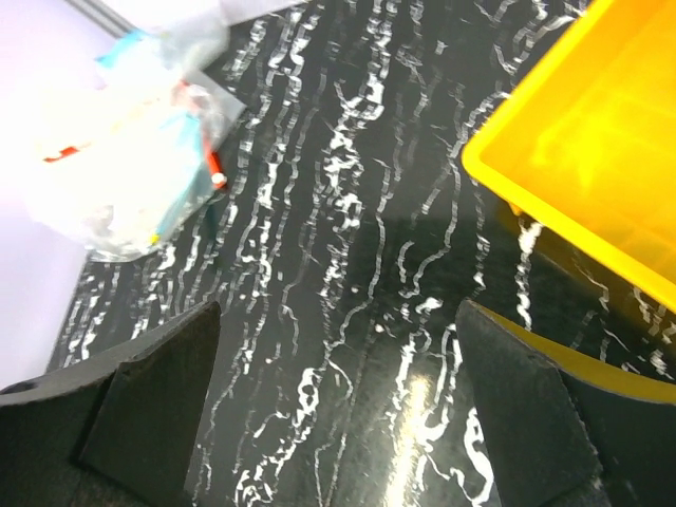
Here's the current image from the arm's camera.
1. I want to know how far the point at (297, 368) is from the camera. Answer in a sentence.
The point at (297, 368) has a depth from the camera of 429 mm.
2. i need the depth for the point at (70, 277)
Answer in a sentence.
The distance between the camera and the point at (70, 277) comes out to 733 mm.
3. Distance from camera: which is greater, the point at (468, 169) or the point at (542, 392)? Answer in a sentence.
Between the point at (468, 169) and the point at (542, 392), the one lying at greater depth is the point at (468, 169).
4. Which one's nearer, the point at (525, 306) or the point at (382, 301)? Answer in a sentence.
Of the point at (382, 301) and the point at (525, 306), the one nearer the lens is the point at (525, 306).
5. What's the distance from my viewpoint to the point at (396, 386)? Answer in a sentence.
The range from the camera to the point at (396, 386) is 368 mm.
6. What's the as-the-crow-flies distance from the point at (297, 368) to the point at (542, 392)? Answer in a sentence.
The point at (297, 368) and the point at (542, 392) sit about 363 mm from each other.
